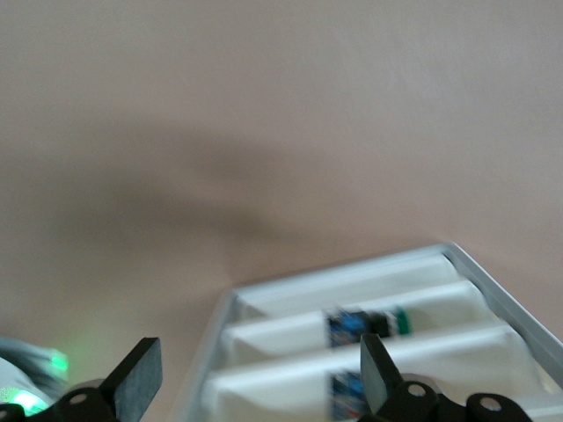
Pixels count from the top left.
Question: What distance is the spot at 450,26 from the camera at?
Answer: About 0.327 m.

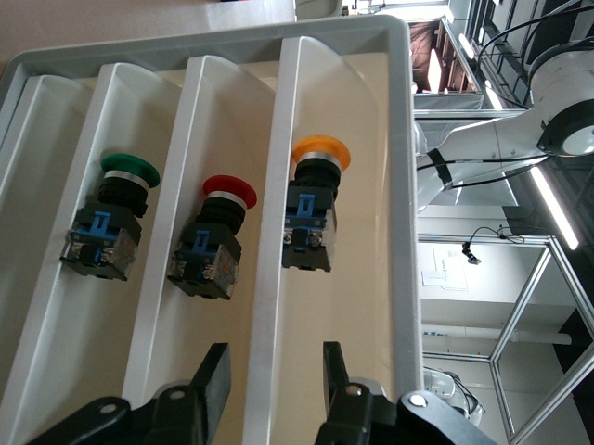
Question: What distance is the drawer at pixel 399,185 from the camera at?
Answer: About 0.184 m.

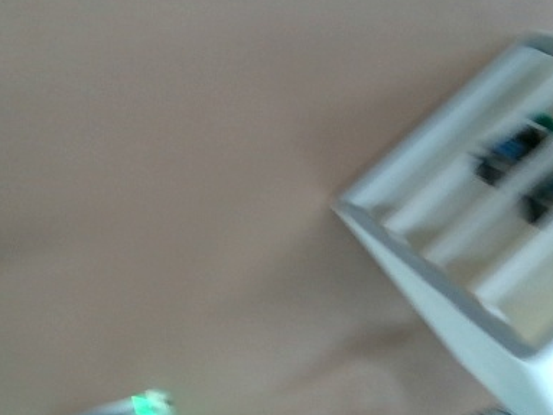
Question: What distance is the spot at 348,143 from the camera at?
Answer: About 0.592 m.

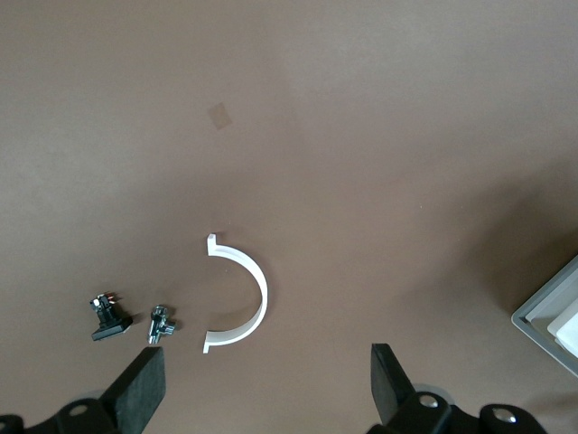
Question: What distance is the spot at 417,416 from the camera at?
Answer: About 0.097 m.

